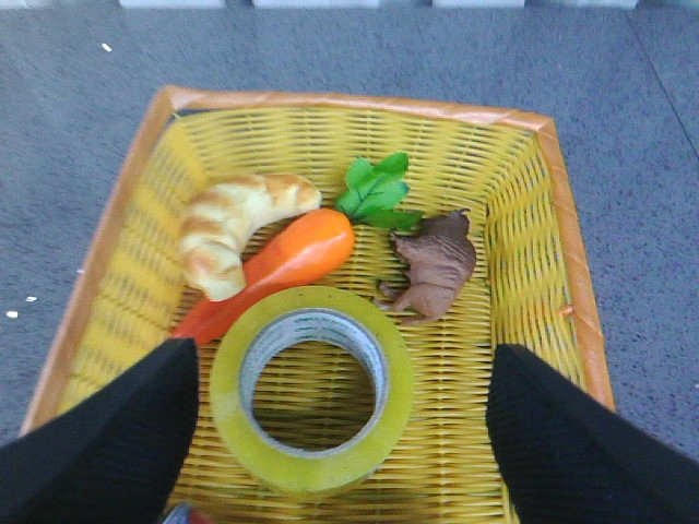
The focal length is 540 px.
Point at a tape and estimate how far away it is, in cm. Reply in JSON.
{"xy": [331, 316], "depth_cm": 31.7}
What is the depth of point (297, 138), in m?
0.393
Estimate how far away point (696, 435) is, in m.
0.345
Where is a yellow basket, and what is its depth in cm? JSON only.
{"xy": [488, 161], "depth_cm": 40.2}
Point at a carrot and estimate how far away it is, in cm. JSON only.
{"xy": [317, 242], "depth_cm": 35.0}
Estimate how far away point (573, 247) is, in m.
0.333
